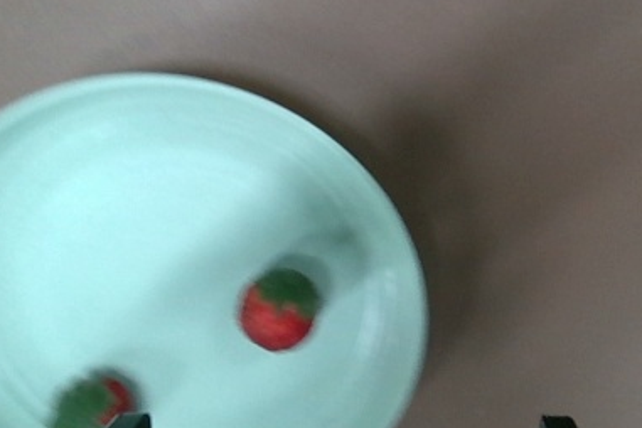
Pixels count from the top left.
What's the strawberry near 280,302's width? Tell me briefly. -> Close to 3.0 centimetres.
